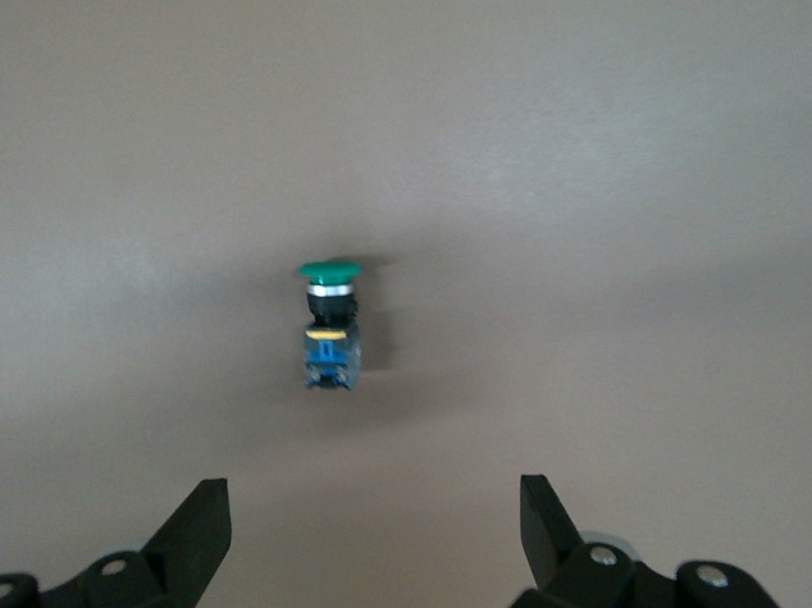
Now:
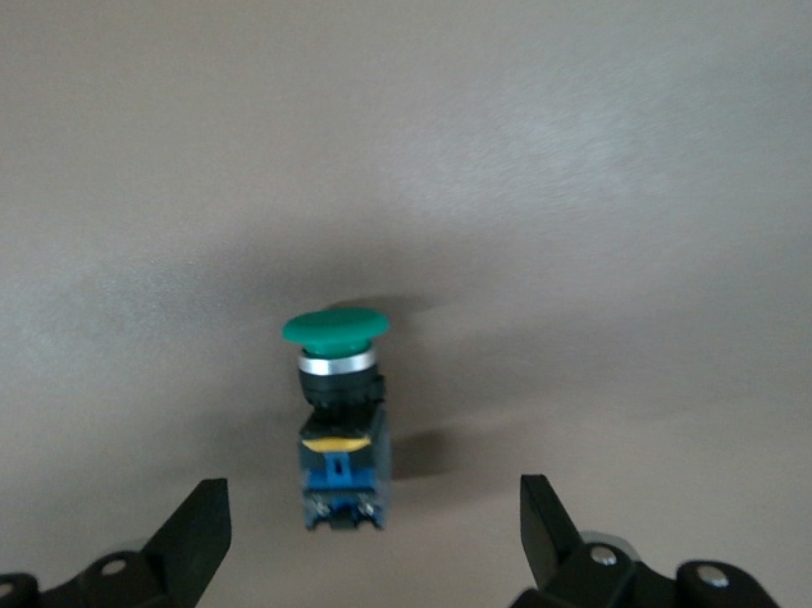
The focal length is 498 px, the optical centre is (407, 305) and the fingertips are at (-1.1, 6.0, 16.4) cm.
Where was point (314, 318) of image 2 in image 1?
[317, 263]
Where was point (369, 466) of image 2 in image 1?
[344, 350]
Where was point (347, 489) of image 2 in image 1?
[331, 364]
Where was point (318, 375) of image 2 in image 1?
[317, 296]
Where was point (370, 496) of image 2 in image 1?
[344, 368]
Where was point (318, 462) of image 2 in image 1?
[314, 346]
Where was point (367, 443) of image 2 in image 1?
[343, 336]
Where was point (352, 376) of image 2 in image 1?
[338, 298]
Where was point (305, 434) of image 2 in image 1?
[308, 328]
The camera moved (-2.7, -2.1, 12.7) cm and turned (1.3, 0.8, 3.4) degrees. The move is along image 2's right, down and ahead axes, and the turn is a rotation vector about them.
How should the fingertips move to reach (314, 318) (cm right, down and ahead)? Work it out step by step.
Same point in image 1: (317, 263)
Lens distortion: small
Without the rotation = (317, 263) rotated by (-1.3, -0.8, -3.4) degrees = (308, 280)
Disparity in y = 280 − 318 = -38 px
Pixels from centre = 280 − 305 = -25 px
Depth = (focal length × move down − pixels from centre × move ahead) / disparity = (498 × (-2.1) − (-25) × 12.7) / (-38) = (-1045.8 − (-317.5)) / (-38) = -728.3 / (-38) = 19.2 cm
Right of the camera = (x − centre x) × depth / focal length = (314 − 407) × 19.2 / 498 = -3.6 cm
Down from the camera = (y − centre y) × depth / focal length = (318 − 305) × 19.2 / 498 = 0.5 cm
From the fingertips = (right, down, depth) − fingertips = (-3.6, 0.5, 19.2) − (-1.1, 6.0, 16.4) = (-2.5, -5.5, 2.8) cm
Would closing now pinch that exact spot? no
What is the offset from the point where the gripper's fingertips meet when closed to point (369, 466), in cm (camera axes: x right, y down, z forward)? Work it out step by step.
Same point in image 1: (344, 350)
Lens distortion: small
Without the rotation = (344, 350) rotated by (-1.3, -0.8, -3.4) degrees = (340, 365)
Disparity in y = 365 − 466 = -101 px
Pixels from centre = 365 − 305 = 60 px
Depth = (focal length × move down − pixels from centre × move ahead) / disparity = (498 × (-2.1) − 60 × 12.7) / (-101) = (-1045.8 − 762) / (-101) = -1807.8 / (-101) = 17.9 cm
Right of the camera = (x − centre x) × depth / focal length = (369 − 407) × 17.9 / 498 = -1.4 cm
Down from the camera = (y − centre y) × depth / focal length = (466 − 305) × 17.9 / 498 = 5.8 cm
From the fingertips = (right, down, depth) − fingertips = (-1.4, 5.8, 17.9) − (-1.1, 6.0, 16.4) = (-0.3, -0.2, 1.5) cm
Would closing now pinch that exact spot? no
